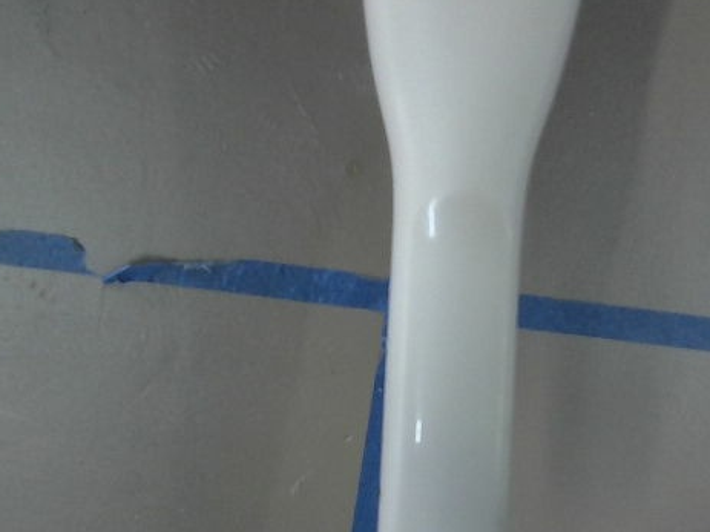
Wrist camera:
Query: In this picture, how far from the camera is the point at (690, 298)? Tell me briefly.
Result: In camera coordinates, the point at (690, 298) has a depth of 18.7 centimeters.
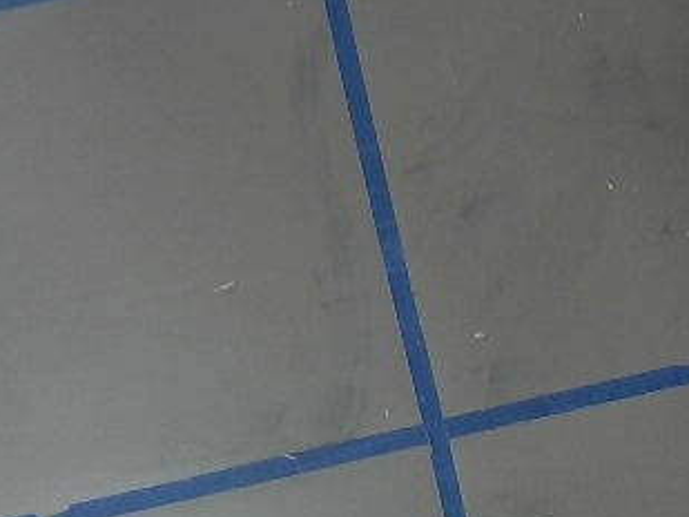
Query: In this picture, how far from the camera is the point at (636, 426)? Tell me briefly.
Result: In camera coordinates, the point at (636, 426) has a depth of 46.7 centimeters.
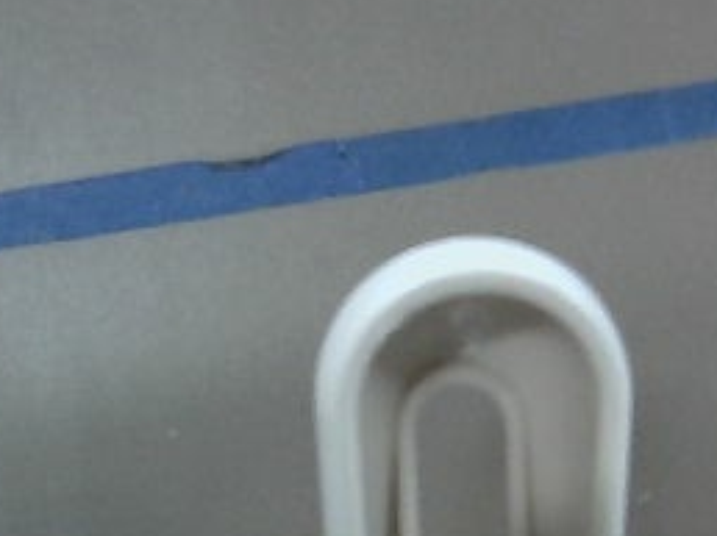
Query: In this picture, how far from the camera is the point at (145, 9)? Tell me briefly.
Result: In camera coordinates, the point at (145, 9) has a depth of 23.4 centimeters.
